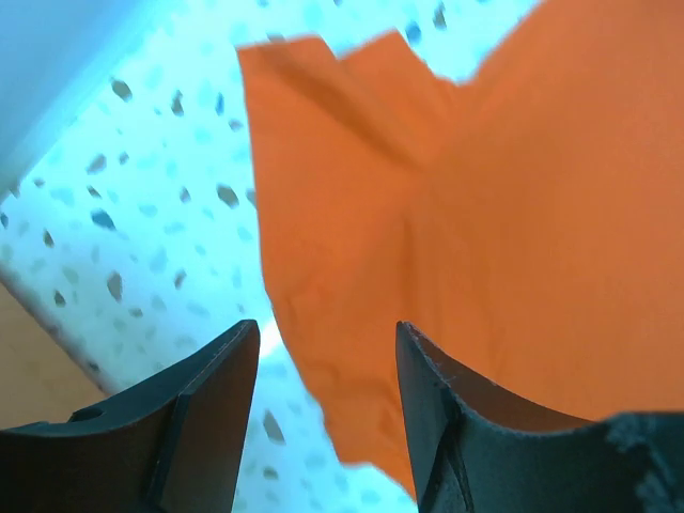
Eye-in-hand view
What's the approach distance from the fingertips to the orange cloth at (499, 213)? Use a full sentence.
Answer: Counting only the direction the gripper points, the orange cloth at (499, 213) is ahead of the jaw tips by 5.7 inches.
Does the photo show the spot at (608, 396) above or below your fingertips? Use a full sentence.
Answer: The spot at (608, 396) appears below the fingertips in the photo.
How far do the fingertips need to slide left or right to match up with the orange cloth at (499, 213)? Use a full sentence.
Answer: In the left-right direction, the orange cloth at (499, 213) is displaced from the claw by 4.7 inches right.
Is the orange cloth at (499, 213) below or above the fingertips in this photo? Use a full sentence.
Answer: In the photo, the orange cloth at (499, 213) is above the fingertips.
